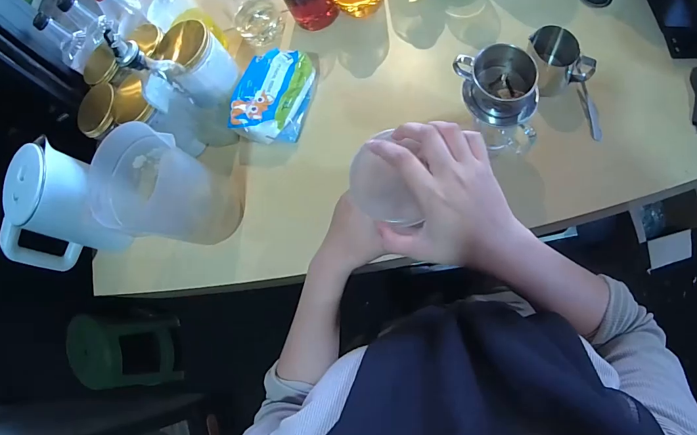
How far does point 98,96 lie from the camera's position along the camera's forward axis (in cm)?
52.3

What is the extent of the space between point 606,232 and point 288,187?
1015 millimetres

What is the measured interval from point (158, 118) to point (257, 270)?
10.83 inches

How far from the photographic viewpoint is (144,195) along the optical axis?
0.515 metres

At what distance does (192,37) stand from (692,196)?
134.3 centimetres

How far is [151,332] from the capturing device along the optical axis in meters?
1.499

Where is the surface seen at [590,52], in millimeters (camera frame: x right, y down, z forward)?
(391, -257, 524)

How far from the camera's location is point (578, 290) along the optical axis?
0.346 meters

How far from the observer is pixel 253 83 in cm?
58.8

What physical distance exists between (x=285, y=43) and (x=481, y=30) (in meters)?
0.341

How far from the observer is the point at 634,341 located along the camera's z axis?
32.4 centimetres

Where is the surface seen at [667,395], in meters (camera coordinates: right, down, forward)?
(0.249, 0.157, 0.227)

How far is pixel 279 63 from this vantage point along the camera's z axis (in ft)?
1.893

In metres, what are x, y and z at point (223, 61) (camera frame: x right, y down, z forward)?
(-0.195, -0.233, 0.565)

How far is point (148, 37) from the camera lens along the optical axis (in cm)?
54.3

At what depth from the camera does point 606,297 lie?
1.148 feet
